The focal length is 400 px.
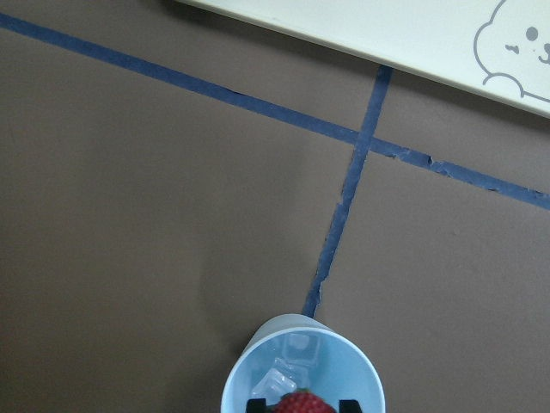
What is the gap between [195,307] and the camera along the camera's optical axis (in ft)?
0.880

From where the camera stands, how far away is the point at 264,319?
0.269 metres

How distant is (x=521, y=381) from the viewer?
0.895ft

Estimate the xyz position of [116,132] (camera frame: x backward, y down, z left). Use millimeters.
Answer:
(-273, -52, 109)

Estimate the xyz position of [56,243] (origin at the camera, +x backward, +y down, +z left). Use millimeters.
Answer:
(-267, 24, 147)

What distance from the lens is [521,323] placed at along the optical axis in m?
0.275

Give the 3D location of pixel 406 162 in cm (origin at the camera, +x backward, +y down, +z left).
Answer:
(-27.9, -3.2, -9.2)

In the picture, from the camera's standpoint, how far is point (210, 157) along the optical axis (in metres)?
0.274

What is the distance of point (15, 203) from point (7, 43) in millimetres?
111

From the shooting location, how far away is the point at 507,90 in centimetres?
28.4

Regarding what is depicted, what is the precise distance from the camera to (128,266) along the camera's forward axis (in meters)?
0.268

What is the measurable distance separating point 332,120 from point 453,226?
4.41 inches

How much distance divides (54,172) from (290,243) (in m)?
0.167

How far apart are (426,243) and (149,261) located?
0.189m

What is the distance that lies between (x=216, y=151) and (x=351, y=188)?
0.097 metres

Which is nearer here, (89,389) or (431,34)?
(89,389)

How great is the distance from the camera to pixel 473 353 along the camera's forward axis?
27.3cm

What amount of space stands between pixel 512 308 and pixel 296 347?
15.2 cm

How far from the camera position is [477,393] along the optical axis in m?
0.271
